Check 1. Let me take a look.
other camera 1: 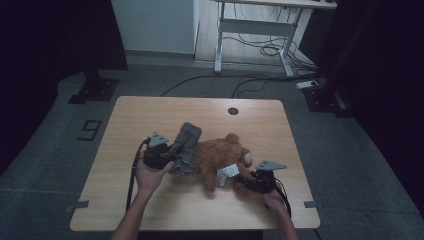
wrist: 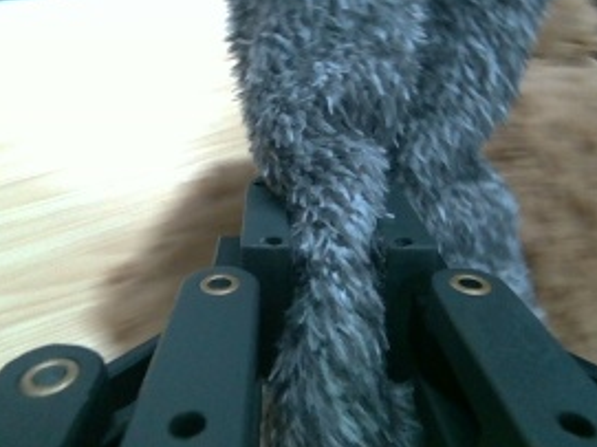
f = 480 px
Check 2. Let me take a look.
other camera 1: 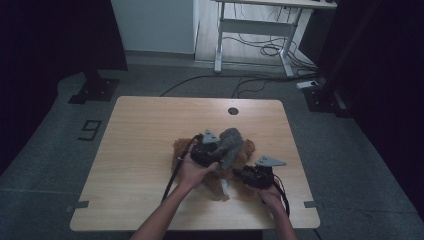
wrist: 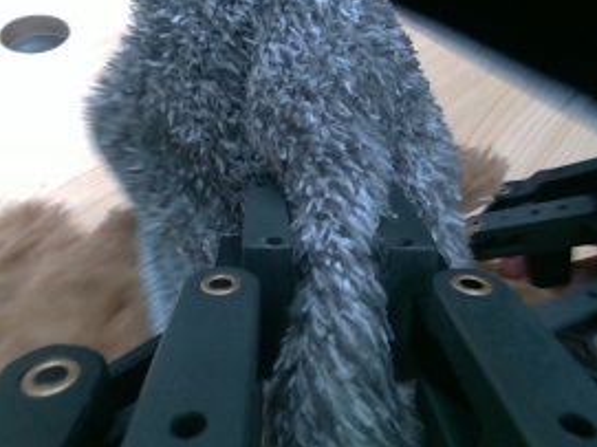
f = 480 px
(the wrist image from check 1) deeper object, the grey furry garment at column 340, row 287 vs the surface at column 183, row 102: surface at column 183, row 102
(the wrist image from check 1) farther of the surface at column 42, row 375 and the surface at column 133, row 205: surface at column 133, row 205
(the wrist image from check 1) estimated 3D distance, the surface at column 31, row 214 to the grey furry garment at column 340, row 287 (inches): 9.1
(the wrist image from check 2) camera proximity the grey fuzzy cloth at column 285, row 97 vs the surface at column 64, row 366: surface at column 64, row 366
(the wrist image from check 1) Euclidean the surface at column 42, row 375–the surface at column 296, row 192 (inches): 2.1
